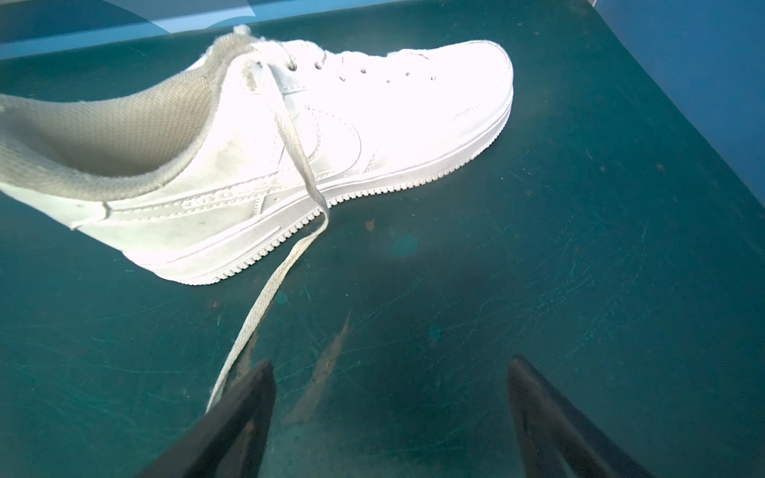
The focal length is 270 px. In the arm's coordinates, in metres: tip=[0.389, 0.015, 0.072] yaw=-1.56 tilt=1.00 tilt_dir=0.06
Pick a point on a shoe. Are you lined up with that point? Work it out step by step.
Shoe: at (189, 171)
Where the gripper would land if it went straight down: (390, 376)
Offset right in the picture ≈ -0.085 m
Offset up in the picture ≈ 0.076 m
Picture right, in the arm's axes = (cos(yaw), sin(yaw)) = (cos(-1.56), sin(-1.56)) = (0.011, -1.000)
Picture up, in the arm's axes = (-sin(yaw), cos(yaw)) = (1.000, 0.011)
Move = offset right × picture right + offset up × picture up = -0.085 × (0.011, -1.000) + 0.076 × (1.000, 0.011) = (0.075, 0.086) m
Goal = tip + move = (0.389, 0.015) + (0.075, 0.086) = (0.464, 0.101) m
Distance to move = √(0.075² + 0.086²) = 0.114 m
Lined up (within 0.02 m)? 0.114 ≥ 0.02, so no
